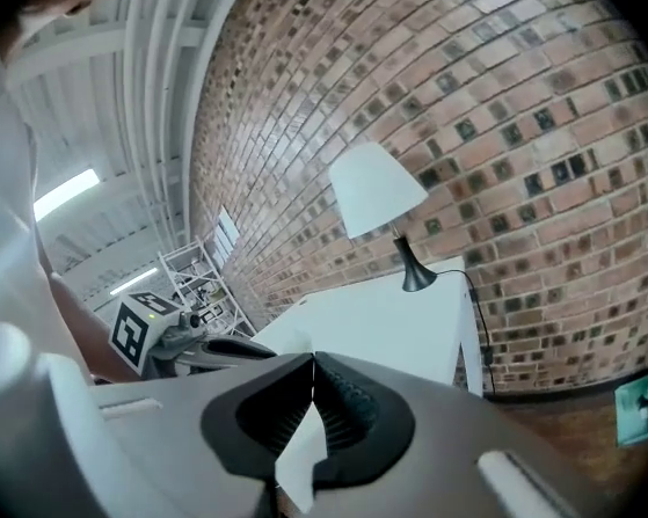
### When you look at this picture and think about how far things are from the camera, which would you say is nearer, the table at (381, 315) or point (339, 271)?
The table at (381, 315) is closer to the camera.

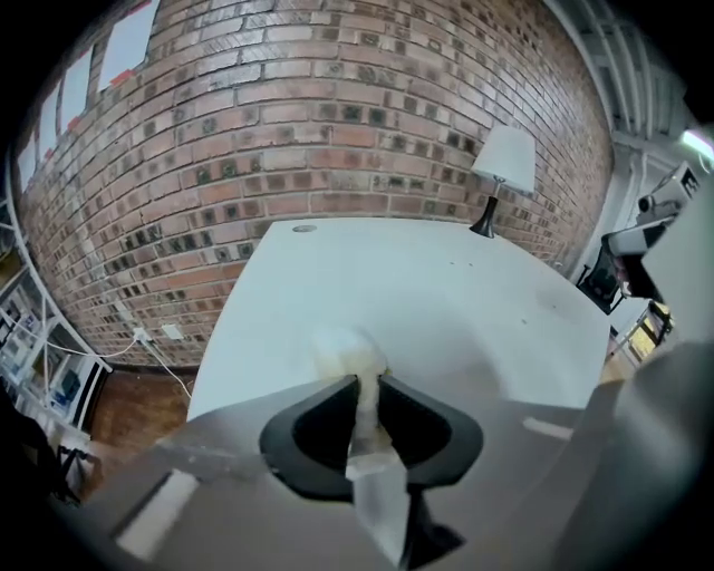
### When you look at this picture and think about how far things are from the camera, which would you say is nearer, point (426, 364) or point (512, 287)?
Point (426, 364) is closer to the camera.

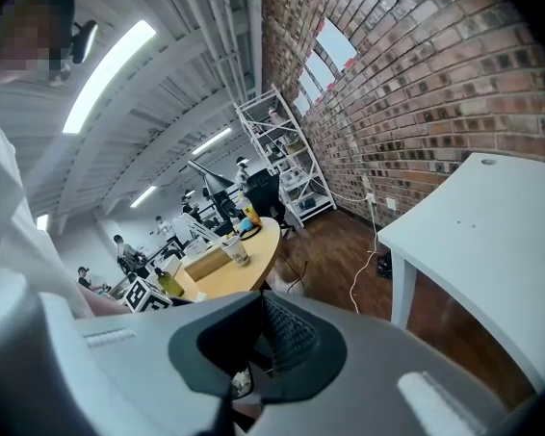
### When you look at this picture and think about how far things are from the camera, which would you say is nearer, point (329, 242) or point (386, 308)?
Point (386, 308) is closer to the camera.

